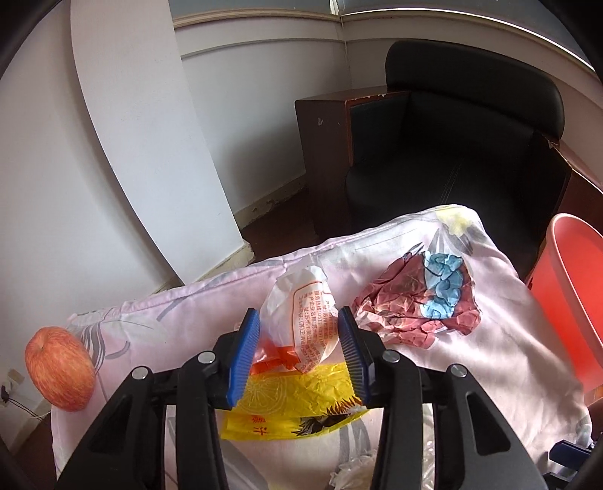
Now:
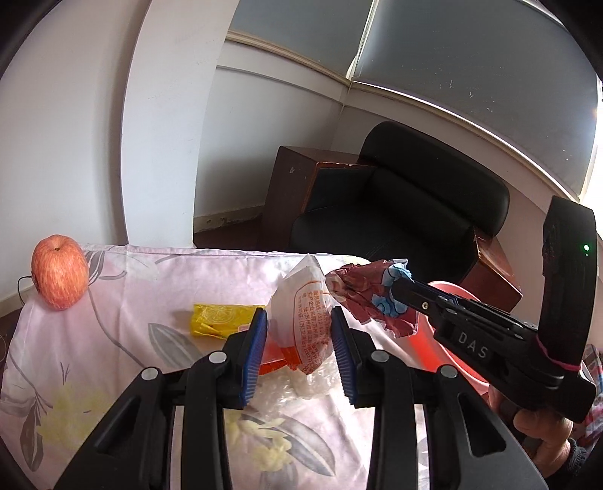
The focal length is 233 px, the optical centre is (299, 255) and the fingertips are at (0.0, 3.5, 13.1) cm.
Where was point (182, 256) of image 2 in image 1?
[188, 298]
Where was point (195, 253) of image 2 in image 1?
[204, 288]
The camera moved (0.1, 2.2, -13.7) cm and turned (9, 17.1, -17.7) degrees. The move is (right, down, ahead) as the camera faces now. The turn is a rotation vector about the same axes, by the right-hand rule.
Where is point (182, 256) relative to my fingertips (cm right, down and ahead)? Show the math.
Same point in image 1: (188, 298)
Lens distortion: small
With the camera's turn undone = (188, 298) rotated by (-9, -17.1, 17.7) degrees = (62, 293)
Parallax in x = 62 - 182 = -120 px
Pixels from centre = 62 - 299 = -237 px
Depth = (focal length * move right - pixels from centre * move ahead) / parallax = (233 * 0.1 - (-237) * (-13.7)) / (-120) = (23.3 - 3246.9) / (-120) = -3223.6 / (-120) = 26.9 cm
Right of the camera ≈ -14.9 cm
Down from the camera ≈ 0.1 cm
Offset = (right, down, depth) - fingertips = (-14.9, 0.1, 26.9) - (0.0, 3.5, 13.1) = (-14.9, -3.4, 13.8) cm
Between the fingers? no
